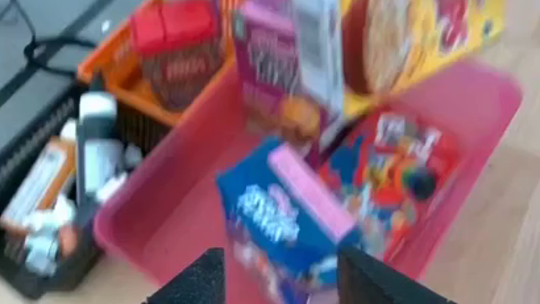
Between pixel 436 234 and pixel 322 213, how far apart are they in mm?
98

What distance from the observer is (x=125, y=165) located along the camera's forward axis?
0.324 m

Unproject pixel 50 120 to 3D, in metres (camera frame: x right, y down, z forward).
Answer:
(-0.178, -0.026, 0.336)

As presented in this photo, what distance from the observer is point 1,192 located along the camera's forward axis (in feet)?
1.034

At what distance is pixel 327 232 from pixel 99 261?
0.205m

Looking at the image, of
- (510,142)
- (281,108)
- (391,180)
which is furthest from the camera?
(510,142)

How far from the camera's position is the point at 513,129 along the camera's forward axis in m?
0.365

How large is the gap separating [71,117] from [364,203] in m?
0.243

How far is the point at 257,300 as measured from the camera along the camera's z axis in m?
0.295

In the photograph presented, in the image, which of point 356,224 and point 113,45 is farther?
point 113,45

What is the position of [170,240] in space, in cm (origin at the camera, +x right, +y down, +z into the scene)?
(-7.7, 6.8, 32.1)

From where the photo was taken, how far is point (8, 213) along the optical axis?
29.9 cm

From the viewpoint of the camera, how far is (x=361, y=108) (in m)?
0.225

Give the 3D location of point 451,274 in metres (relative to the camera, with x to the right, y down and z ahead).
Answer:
(0.127, 0.086, 0.302)

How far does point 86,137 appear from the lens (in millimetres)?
308

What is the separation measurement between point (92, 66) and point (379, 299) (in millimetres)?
338

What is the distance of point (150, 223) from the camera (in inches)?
12.31

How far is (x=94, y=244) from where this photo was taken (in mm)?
292

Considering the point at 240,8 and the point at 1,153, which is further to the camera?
the point at 1,153

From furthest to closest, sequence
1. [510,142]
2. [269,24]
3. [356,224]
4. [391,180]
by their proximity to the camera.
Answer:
[510,142]
[391,180]
[269,24]
[356,224]

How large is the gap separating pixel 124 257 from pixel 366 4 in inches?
7.55

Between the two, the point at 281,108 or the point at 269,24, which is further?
the point at 281,108
